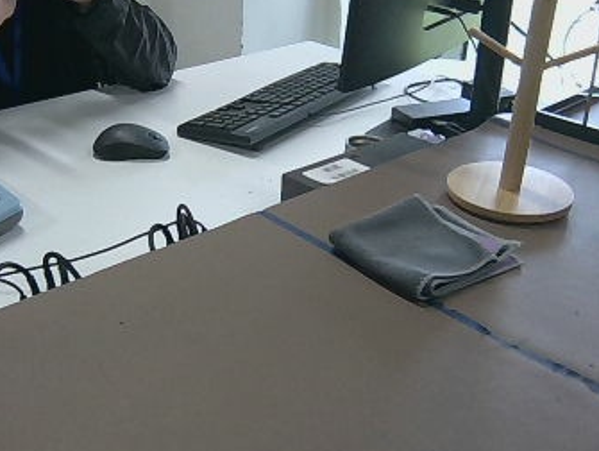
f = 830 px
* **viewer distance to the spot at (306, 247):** 75.9 cm
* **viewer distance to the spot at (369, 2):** 100.3 cm
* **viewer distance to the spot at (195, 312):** 65.3 cm
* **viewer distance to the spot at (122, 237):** 95.9 cm
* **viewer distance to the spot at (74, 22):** 128.3 cm
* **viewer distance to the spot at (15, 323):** 62.4 cm
